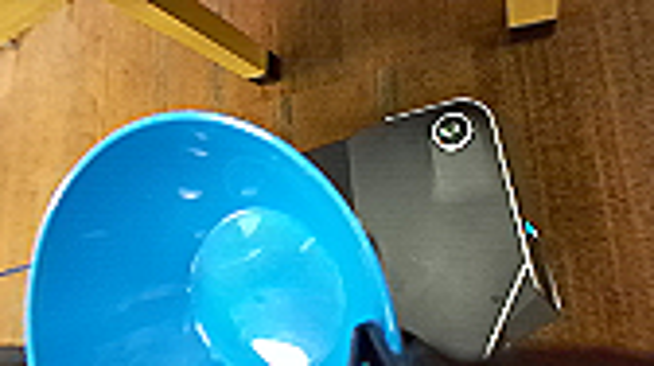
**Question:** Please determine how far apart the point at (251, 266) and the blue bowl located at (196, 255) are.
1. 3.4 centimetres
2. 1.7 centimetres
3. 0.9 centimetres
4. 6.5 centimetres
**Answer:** 1

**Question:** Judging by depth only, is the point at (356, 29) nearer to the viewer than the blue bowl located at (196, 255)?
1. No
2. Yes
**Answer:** 1

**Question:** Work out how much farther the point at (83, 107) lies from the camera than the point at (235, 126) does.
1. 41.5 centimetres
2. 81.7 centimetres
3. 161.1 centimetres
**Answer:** 3

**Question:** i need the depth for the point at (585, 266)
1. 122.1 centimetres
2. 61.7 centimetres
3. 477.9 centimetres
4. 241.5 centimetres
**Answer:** 2

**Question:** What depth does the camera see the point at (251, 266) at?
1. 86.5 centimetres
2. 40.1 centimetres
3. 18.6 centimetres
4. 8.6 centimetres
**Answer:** 3

